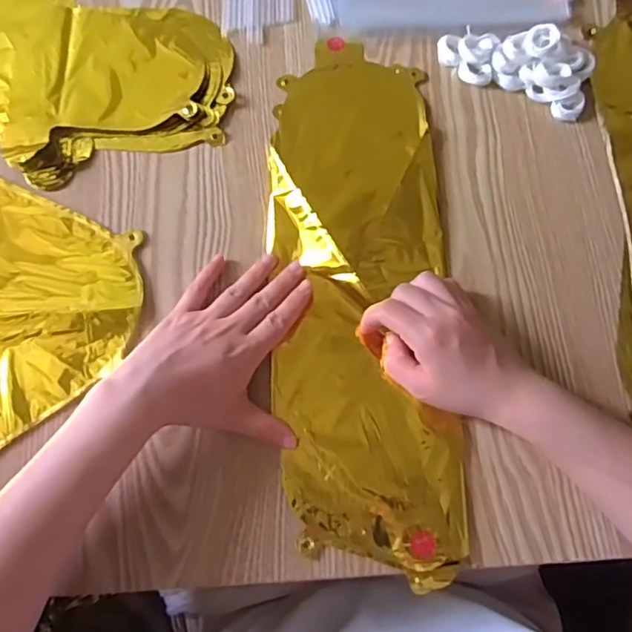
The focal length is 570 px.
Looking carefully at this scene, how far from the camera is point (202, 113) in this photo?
0.48 metres

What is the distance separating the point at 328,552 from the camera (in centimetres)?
38.9

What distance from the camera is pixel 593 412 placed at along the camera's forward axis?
373mm

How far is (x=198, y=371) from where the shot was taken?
382 mm

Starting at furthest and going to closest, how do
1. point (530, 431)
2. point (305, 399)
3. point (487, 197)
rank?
point (487, 197), point (305, 399), point (530, 431)

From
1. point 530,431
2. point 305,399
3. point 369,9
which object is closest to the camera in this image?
point 530,431

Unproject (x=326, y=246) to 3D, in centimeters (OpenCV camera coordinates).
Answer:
(0.8, -5.3, 43.5)

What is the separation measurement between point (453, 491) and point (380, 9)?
16.41 inches

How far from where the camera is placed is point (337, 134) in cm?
47.9

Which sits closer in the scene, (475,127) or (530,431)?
(530,431)

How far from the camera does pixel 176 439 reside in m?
0.41

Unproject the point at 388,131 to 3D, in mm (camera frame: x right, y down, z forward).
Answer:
(60, -154, 477)

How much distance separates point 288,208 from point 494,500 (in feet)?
0.86

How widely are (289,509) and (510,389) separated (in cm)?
17.1

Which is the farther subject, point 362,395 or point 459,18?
point 459,18

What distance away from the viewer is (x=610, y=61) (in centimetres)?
49.5

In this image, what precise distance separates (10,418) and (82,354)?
2.65 inches

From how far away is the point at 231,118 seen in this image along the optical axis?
1.587 feet

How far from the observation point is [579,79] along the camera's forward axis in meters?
0.47

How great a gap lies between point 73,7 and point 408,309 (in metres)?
0.41

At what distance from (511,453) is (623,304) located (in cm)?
14.8

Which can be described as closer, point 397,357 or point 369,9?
point 397,357

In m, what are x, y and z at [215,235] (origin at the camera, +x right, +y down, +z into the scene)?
(-0.080, -0.064, 0.457)
